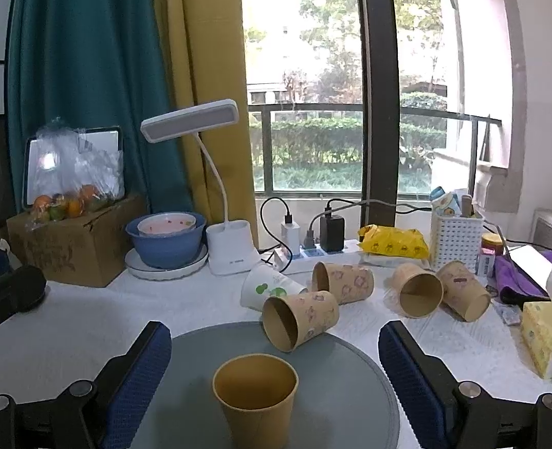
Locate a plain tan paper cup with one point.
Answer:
(255,407)

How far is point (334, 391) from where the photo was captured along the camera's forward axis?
310mm

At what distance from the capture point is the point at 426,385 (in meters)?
0.075

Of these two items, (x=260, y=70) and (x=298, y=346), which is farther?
(x=260, y=70)

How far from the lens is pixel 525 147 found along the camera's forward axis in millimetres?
1675

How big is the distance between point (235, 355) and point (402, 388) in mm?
320

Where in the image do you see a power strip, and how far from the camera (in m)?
(320, 251), 0.634 m

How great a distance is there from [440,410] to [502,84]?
2.441 m

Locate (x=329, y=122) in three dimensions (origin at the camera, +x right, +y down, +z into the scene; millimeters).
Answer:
(351, -670, 1992)

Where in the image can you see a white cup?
[267, 288]

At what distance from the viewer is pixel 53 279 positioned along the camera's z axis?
1.754 feet

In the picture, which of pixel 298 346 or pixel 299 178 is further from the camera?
pixel 299 178

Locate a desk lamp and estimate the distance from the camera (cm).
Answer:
[228, 246], 62.7 cm

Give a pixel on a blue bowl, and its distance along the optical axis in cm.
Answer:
(166, 238), 55.0 cm

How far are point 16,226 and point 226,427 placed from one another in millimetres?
581

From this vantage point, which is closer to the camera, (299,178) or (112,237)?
(112,237)

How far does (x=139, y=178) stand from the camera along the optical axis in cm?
68.3

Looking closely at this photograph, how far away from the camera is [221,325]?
17.25 inches

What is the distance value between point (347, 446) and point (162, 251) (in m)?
0.454

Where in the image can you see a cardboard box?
(74, 246)

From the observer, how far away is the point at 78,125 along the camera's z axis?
2.036 ft

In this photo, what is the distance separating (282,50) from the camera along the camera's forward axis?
1.737 meters

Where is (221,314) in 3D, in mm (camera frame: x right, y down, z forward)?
(-85, 138, 472)
